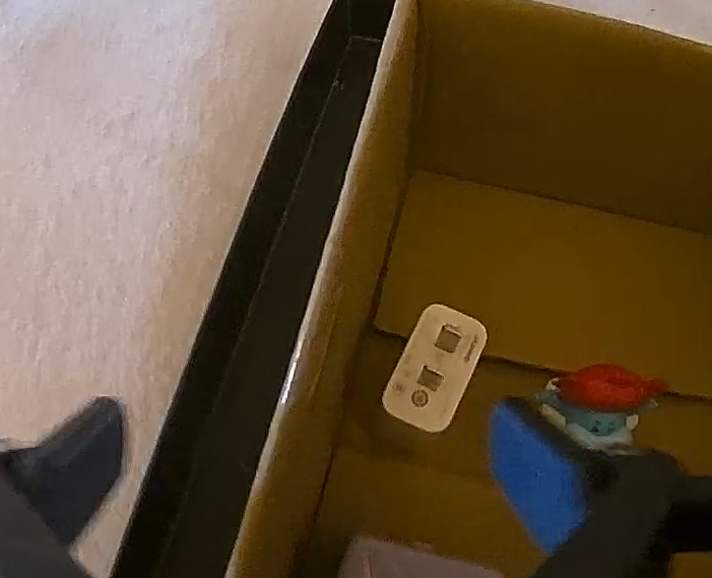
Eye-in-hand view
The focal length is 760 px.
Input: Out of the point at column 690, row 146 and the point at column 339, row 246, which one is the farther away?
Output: The point at column 690, row 146 is the more distant one.
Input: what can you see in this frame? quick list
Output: A cardboard box holding a white rounded device with two square cutouts, a small red and teal toy-like item and a pale object at the bottom edge, plus the gripper fingers and a light carpet-like surface.
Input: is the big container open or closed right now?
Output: Open at the top
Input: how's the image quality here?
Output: It's a bit soft and grainy, with the box interior dimmer than the bright surface on the left.
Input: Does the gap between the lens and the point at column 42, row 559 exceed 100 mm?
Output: nope
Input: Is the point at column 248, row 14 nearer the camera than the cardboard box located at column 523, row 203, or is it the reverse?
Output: That's the cardboard box located at column 523, row 203.
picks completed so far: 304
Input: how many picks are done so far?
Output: 304 picks have been completed so far.
